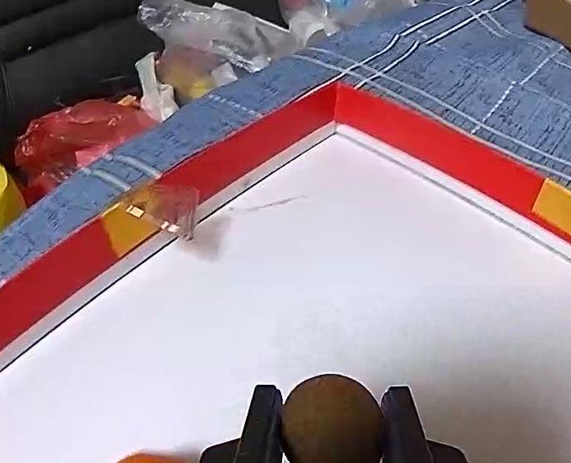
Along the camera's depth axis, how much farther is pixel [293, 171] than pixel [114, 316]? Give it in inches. 2.3 in
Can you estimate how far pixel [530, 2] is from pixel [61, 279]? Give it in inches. 15.7 in
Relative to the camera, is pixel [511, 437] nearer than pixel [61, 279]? yep
